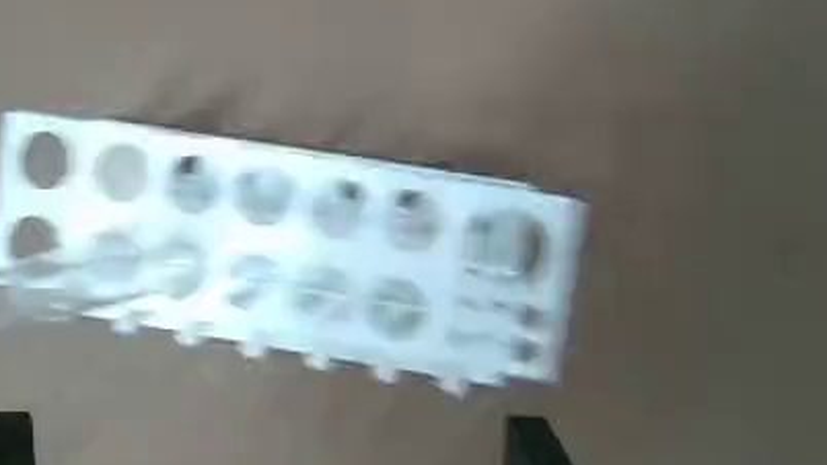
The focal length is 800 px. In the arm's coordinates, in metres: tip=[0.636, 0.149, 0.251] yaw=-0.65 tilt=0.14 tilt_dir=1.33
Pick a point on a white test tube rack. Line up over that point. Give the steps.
White test tube rack: at (282, 249)
Going straight down, the gripper lands at: (324, 299)
Offset right in the picture: about -0.016 m
Offset up in the picture: about 0.019 m
Picture right, in the arm's axes = (cos(yaw), sin(yaw)) = (cos(-0.65), sin(-0.65)) = (0.796, -0.605)
Picture up, in the arm's axes = (-sin(yaw), cos(yaw)) = (0.605, 0.796)
Move = offset right * picture right + offset up * picture up = -0.016 * (0.796, -0.605) + 0.019 * (0.605, 0.796) = (-0.001, 0.025) m
New position = tip + move = (0.636, 0.149) + (-0.001, 0.025) = (0.635, 0.174) m
Distance to move = sqrt((-0.001)^2 + 0.025^2) = 0.025 m
Lined up before moving (within 0.02 m)? 0.025 >= 0.02, so no
